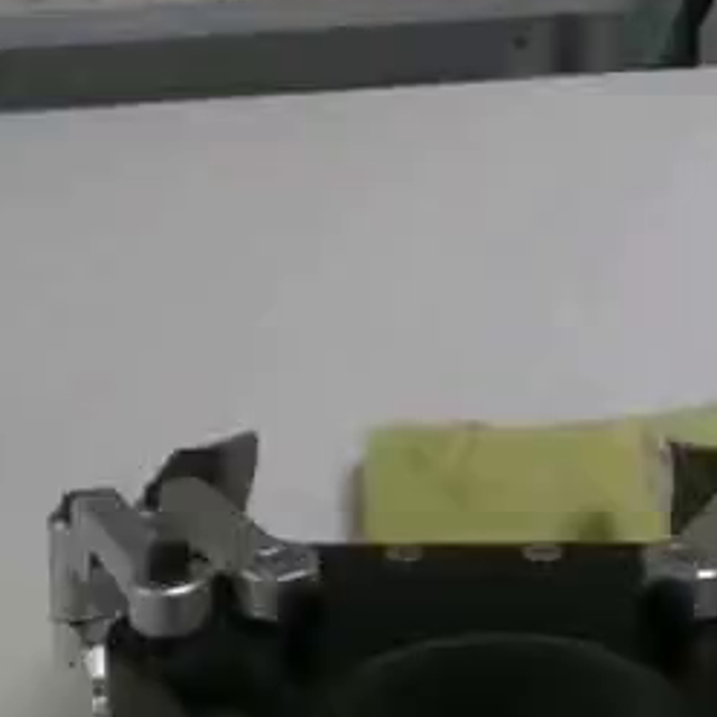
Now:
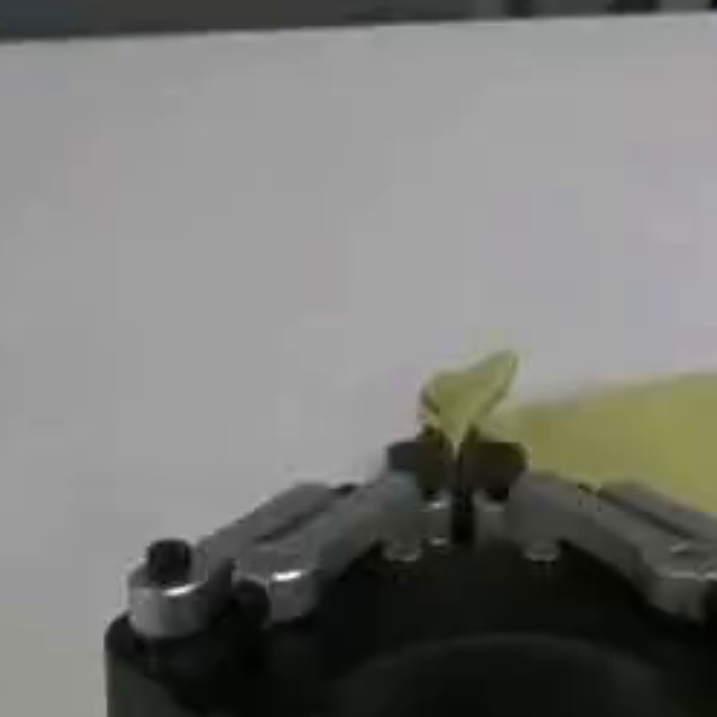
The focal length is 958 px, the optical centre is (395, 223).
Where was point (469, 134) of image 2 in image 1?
[491, 187]
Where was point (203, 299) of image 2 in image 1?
[234, 342]
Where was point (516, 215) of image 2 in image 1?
[529, 263]
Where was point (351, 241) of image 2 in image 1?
[373, 288]
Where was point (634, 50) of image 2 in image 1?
[656, 105]
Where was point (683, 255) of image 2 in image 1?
[688, 299]
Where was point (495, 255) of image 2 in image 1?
[507, 301]
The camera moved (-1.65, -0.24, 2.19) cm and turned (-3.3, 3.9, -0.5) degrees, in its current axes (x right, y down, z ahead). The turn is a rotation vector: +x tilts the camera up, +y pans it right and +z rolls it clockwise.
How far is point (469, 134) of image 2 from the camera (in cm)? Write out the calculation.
In image 1: (491, 187)
Lens distortion: small
Corrected for the turn = (491, 187) rotated by (3.3, -3.9, 0.5) degrees = (426, 132)
Shift in x = 426 - 469 = -43 px
Pixels from centre = 426 - 395 = 31 px
Depth = (focal length * move right - pixels from centre * move ahead) / shift = (958 * (-1.65) - 31 * 2.19) / (-43) = (-1580.7 - 67.89) / (-43) = -1648.59 / (-43) = 38.3 cm
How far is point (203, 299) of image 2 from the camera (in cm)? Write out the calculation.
In image 1: (234, 342)
Lens distortion: small
Corrected for the turn = (234, 342) rotated by (3.3, -3.9, 0.5) degrees = (166, 286)
Shift in x = 166 - 203 = -37 px
Pixels from centre = 166 - 395 = -229 px
Depth = (focal length * move right - pixels from centre * move ahead) / shift = (958 * (-1.65) - (-229) * 2.19) / (-37) = (-1580.7 - (-501.51)) / (-37) = -1079.19 / (-37) = 29.2 cm
